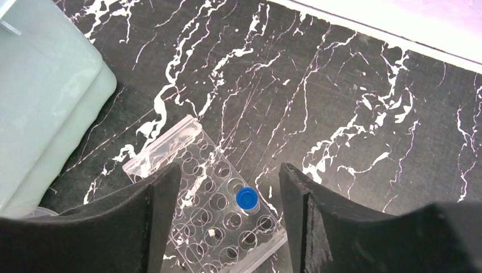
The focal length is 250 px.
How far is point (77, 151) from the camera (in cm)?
25.7
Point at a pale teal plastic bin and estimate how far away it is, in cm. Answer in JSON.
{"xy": [57, 79], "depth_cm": 19.3}
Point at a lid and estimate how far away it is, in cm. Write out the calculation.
Position in the image: (246, 196)
Edges: (246, 187), (246, 209)
Apparent size = 209 − 187 = 22 px
Real size ≈ 1.3 cm
Depth = focal length × real size / apparent size = 250 × 1.3 / 22 = 14.8 cm
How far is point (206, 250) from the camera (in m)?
0.218
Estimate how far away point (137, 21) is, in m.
0.297
